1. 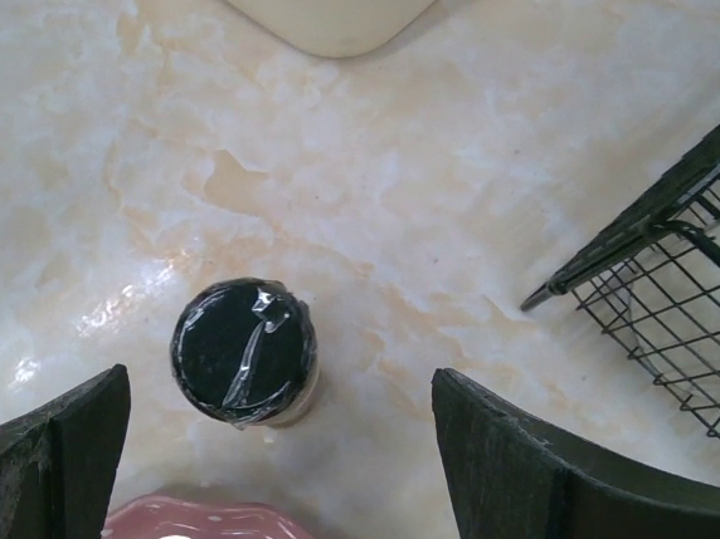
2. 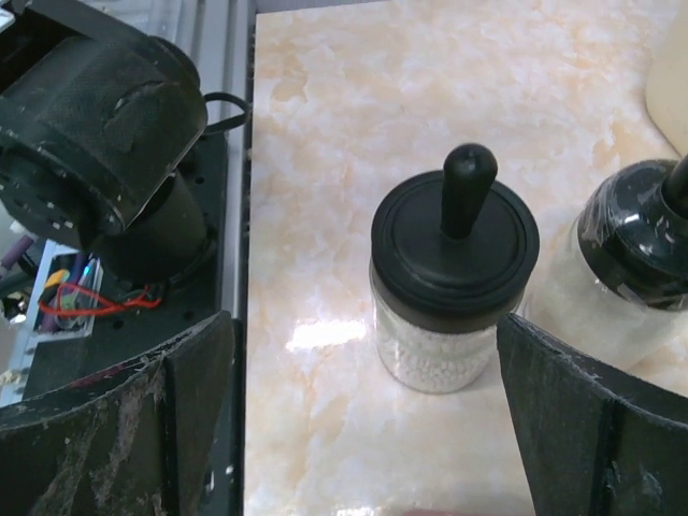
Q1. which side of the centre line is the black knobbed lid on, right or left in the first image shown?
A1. left

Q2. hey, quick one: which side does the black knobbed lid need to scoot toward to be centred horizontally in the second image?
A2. left

